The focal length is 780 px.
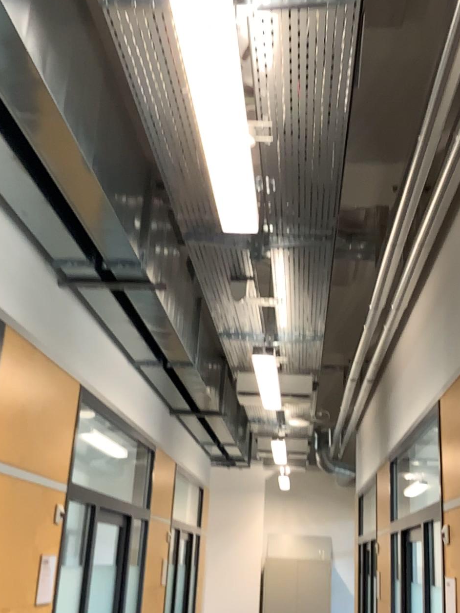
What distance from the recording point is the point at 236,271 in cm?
400

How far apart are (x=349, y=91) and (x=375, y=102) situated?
2.91 ft

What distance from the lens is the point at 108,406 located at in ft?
15.1

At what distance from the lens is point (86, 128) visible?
2.62m

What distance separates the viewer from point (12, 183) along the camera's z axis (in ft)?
9.20

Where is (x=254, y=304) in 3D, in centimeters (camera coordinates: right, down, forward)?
(14, -1, 448)

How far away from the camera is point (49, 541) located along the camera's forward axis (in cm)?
358

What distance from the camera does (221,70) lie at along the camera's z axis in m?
1.90

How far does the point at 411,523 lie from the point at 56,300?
2372 mm

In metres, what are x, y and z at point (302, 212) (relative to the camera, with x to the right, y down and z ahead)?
(0.30, -0.39, 3.27)

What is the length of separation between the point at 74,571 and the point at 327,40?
9.99 ft

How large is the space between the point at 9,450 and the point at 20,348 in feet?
1.34

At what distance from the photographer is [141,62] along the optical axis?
246cm

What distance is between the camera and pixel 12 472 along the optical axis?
10.3 feet

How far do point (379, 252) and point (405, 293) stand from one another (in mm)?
438

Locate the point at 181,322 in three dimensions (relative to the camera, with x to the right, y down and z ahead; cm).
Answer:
(-28, 9, 451)

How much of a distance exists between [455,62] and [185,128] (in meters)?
0.90

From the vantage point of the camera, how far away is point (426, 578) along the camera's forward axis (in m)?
3.95
